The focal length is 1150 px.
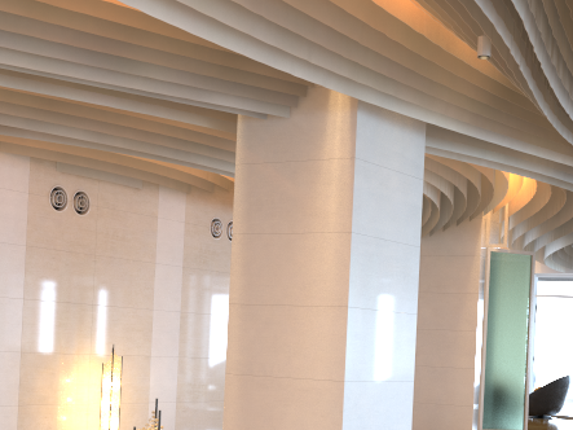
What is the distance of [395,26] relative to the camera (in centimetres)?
874

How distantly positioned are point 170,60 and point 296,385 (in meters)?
2.89

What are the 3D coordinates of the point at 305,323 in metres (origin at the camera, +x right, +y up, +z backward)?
(0.17, -0.92, -9.79)

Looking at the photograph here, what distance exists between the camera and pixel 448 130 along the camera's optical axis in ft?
36.6

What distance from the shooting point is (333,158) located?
9.84m

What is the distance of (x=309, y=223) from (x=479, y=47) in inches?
104

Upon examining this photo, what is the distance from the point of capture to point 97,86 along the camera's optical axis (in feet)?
30.5

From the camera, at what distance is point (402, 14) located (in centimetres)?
853

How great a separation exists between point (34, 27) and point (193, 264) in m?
8.54

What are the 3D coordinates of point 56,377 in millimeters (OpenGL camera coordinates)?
(-2916, -2053, -14458)

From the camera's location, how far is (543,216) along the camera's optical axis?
18.6 m

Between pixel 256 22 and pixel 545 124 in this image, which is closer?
pixel 256 22

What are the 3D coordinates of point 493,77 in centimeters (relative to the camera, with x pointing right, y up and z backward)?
(179, 118, -1008)

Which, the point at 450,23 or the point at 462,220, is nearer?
the point at 450,23

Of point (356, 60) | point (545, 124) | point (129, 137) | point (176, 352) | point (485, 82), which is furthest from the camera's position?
point (176, 352)

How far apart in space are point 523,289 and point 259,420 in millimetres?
10944

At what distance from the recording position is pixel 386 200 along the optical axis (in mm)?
10141

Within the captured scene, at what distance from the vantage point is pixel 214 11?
7.51 metres

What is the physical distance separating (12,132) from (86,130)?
28.9 inches

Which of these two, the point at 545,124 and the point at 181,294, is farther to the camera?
the point at 181,294

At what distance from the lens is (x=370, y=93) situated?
9.36 metres

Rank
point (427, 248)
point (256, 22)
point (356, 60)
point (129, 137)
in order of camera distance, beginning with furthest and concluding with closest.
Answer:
point (427, 248) > point (129, 137) > point (356, 60) > point (256, 22)

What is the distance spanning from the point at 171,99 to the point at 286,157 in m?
1.14
